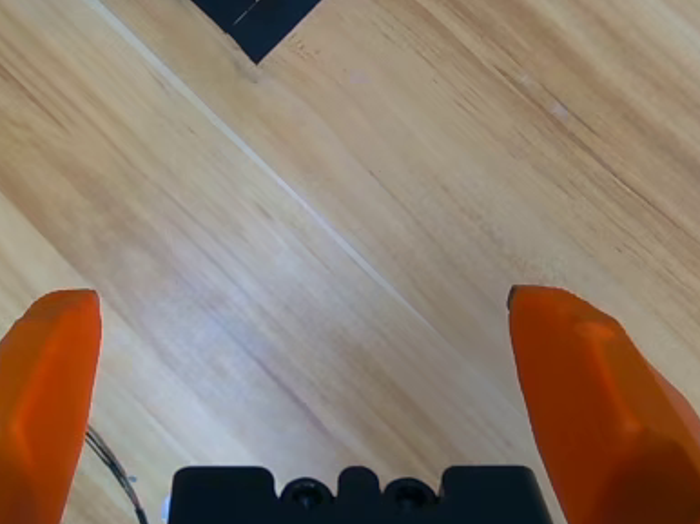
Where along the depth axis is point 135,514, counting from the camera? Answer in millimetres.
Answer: 297 mm.
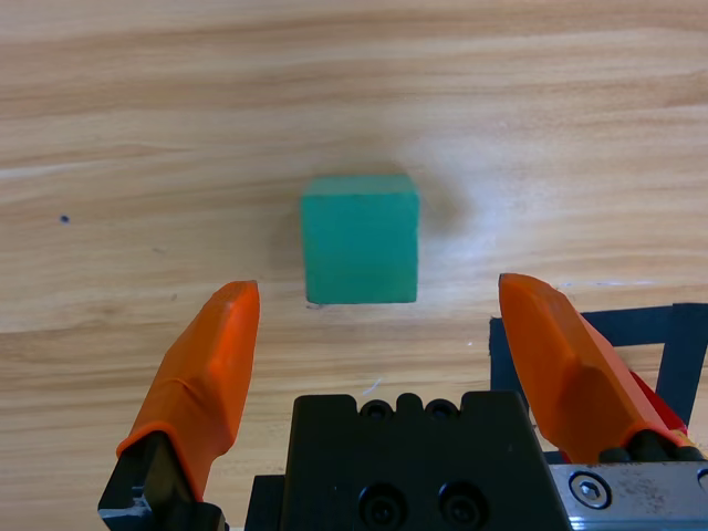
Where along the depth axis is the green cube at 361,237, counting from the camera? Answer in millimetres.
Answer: 150 mm.
